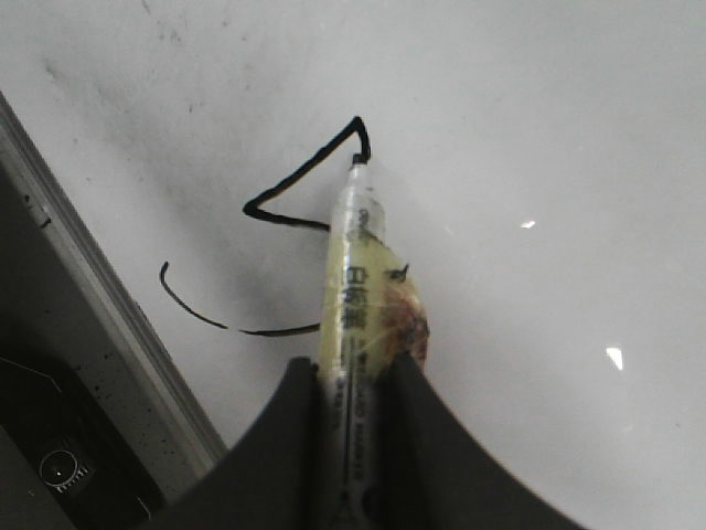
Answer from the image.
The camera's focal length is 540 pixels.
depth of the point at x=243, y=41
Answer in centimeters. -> 18.6cm.
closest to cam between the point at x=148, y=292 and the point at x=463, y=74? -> The point at x=463, y=74 is closer.
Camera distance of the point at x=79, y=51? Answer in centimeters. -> I'd estimate 21.5cm.
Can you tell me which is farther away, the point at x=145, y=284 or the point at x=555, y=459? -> The point at x=145, y=284 is farther.
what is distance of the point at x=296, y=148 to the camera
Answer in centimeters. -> Roughly 18.6cm from the viewpoint.
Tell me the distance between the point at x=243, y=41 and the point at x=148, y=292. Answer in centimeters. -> Looks like 10.7cm.
